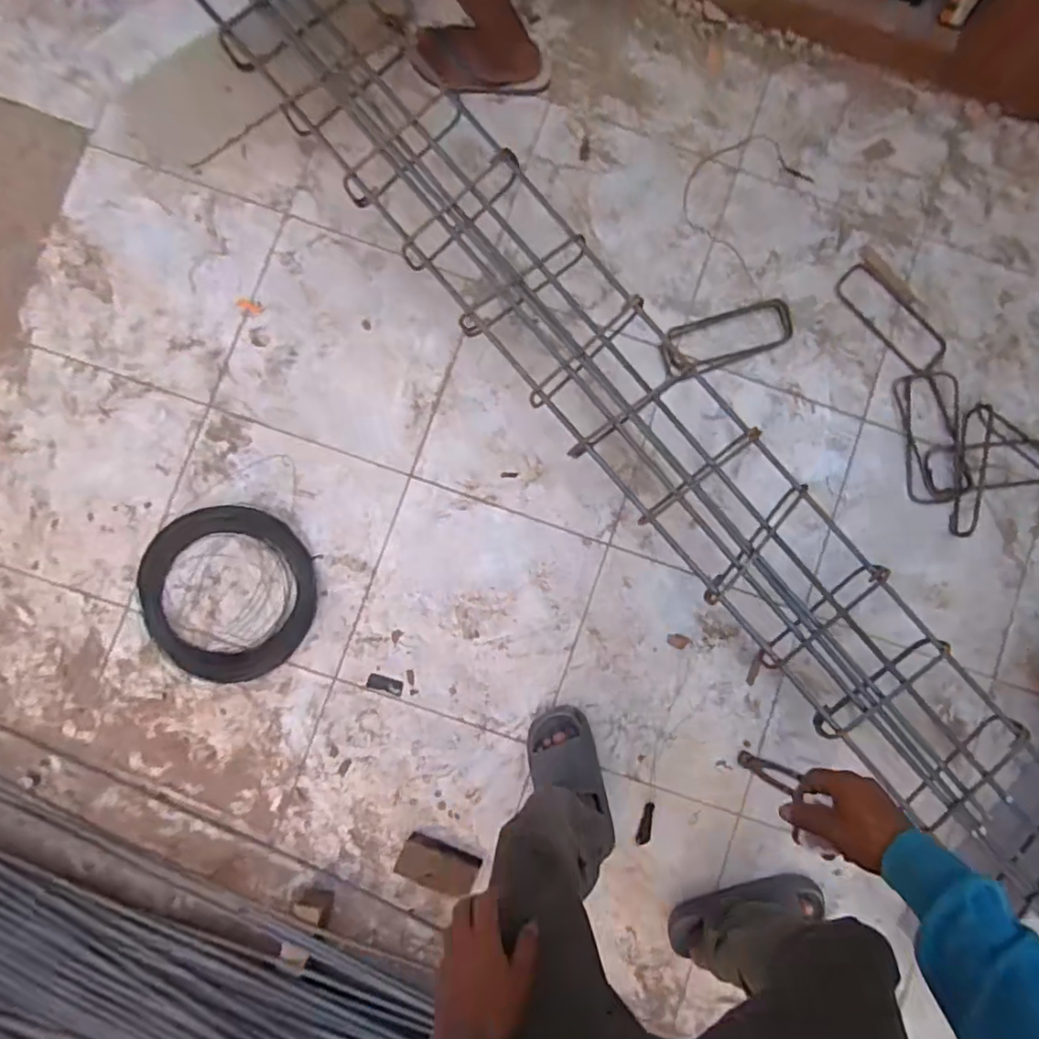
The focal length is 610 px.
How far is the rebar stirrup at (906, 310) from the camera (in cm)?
122.1
